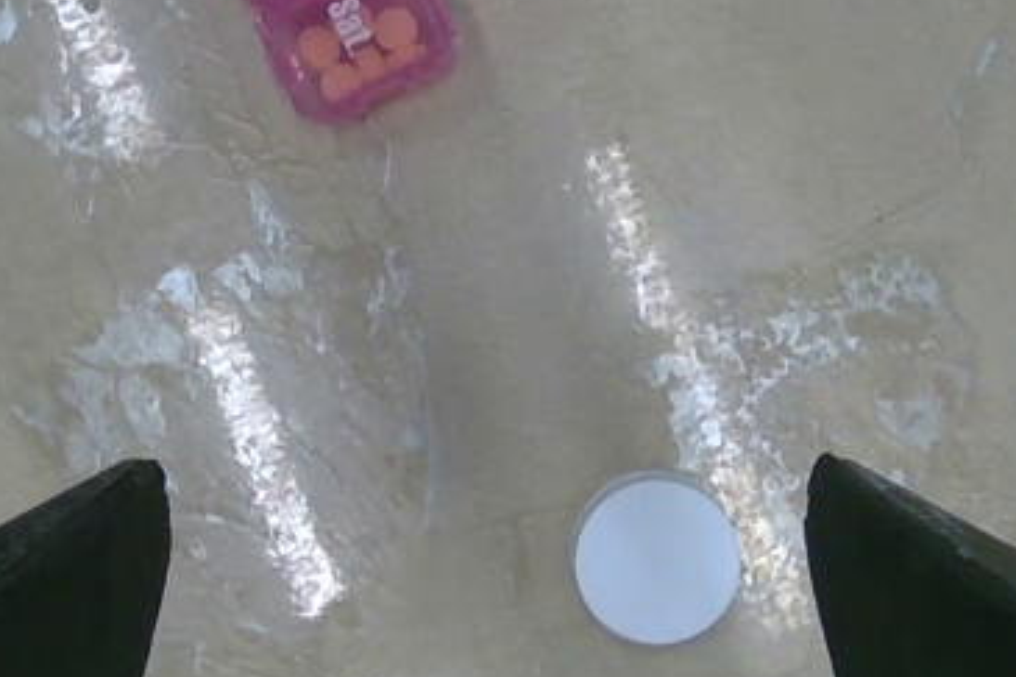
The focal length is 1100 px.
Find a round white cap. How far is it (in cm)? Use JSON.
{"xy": [658, 558], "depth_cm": 25.4}
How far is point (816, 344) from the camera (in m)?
0.262
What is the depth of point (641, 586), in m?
0.254
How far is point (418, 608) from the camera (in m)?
0.267
